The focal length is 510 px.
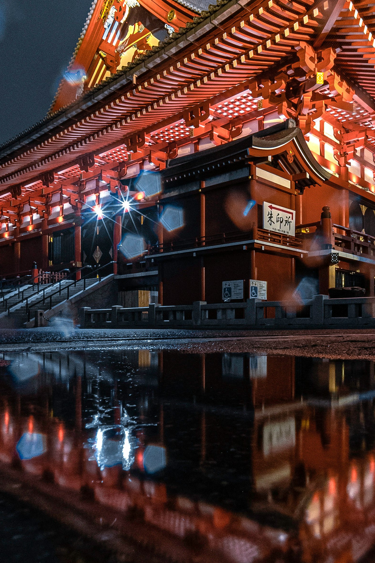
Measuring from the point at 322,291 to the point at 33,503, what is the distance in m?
11.2

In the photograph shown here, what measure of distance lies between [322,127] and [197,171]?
10.6ft

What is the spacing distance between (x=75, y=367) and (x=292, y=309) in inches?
343

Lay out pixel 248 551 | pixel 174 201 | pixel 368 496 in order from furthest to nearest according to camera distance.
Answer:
pixel 174 201
pixel 368 496
pixel 248 551

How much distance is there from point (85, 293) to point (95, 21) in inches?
363

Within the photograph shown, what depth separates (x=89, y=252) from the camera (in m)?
17.7

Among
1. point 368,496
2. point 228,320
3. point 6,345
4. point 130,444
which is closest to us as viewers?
point 368,496

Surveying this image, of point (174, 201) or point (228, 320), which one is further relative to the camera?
point (174, 201)

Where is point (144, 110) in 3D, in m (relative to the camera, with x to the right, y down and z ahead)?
(-0.85, -3.74, 11.63)

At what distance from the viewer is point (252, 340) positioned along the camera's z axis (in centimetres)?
597

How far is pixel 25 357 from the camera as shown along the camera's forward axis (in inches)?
173

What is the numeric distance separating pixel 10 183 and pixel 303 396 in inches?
725

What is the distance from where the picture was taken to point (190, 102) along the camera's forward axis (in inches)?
439

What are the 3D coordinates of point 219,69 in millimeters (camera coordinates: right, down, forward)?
(646, -3892, 9531)

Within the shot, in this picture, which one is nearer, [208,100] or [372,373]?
[372,373]

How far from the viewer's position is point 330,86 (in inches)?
390

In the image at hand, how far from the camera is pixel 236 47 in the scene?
8.91 meters

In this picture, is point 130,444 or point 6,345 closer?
point 130,444

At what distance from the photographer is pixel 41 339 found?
23.5 ft

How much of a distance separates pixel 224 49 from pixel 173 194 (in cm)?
467

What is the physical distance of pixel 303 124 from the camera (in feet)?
35.1

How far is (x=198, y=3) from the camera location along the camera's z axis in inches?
558

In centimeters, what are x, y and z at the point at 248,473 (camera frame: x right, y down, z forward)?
(12, 38, 101)
